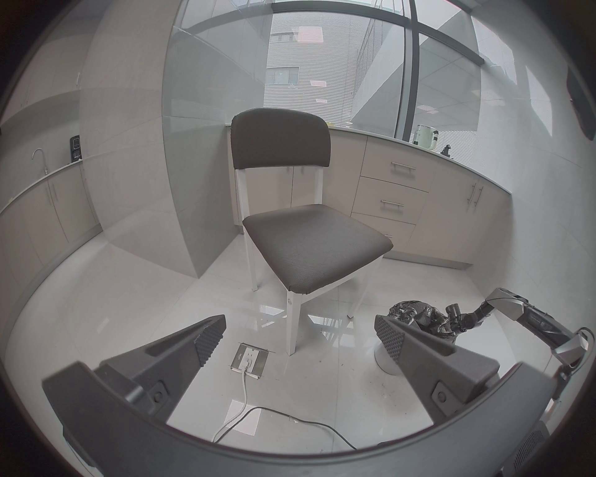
1. How far are the spot at <416, 185> and the spot at <268, 102> from each other (m)? A rough figure will do. Return JSON.
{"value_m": 1.36}
2. How far is the spot at <382, 196> from the spot at <362, 239> (m)? A rough figure will do. Return JSON.
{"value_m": 0.57}
3. At what distance from the camera does the spot at <408, 150> appear (m)? A rough figure will do. Return JSON.
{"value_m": 0.69}
4. Estimate depth: the spot at <416, 185>. (in m) A rough figure will do. Return JSON.
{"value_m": 0.78}
